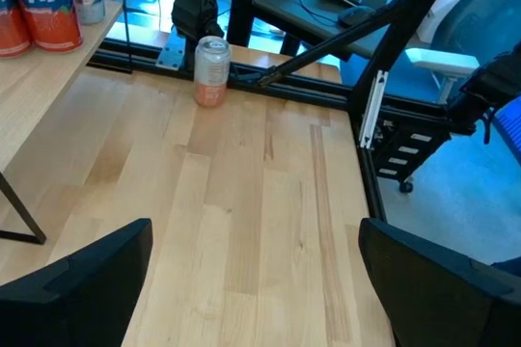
the can at (50, 15) camera range (cm): 39.6
gripper-frame vertical shift to the can at (50, 15) (cm; positive means down): -11.4
the can at (50, 15) left or right of hand: left
